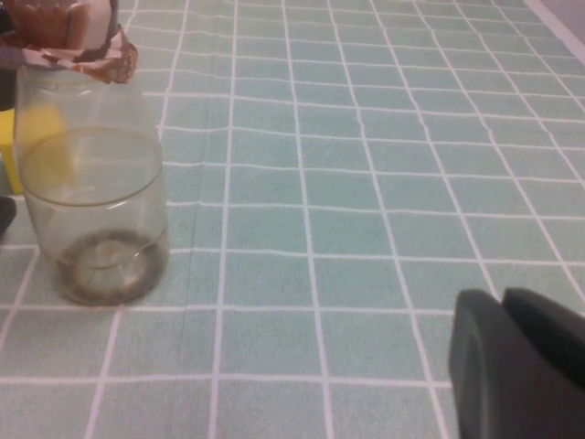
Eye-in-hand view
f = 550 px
How far does pixel (366, 80) lie from the point of view of this shot? Roughly 577 mm.
Please report the distance between the lens and pixel (404, 68). Roughly 612 mm.
What's the 3D distance pixel (366, 80) to pixel (346, 96)? Roughly 52 mm.
Pixel (124, 241) — depth? Roughly 282 mm.
